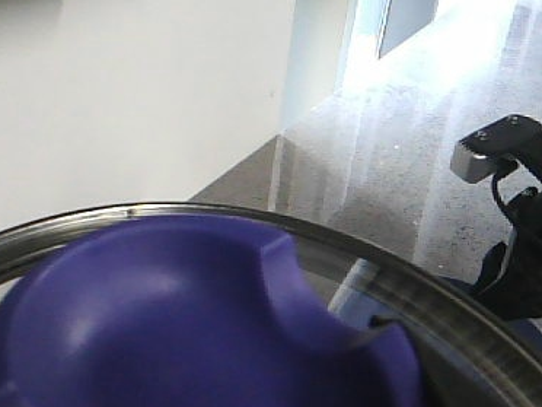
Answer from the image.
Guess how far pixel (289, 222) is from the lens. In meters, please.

0.196 m

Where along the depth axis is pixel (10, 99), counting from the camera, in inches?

18.8 in

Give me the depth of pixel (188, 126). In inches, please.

28.2 in

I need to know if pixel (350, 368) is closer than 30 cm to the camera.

Yes

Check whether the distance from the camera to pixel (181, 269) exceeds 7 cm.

Yes

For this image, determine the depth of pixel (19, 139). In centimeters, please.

49.6 cm

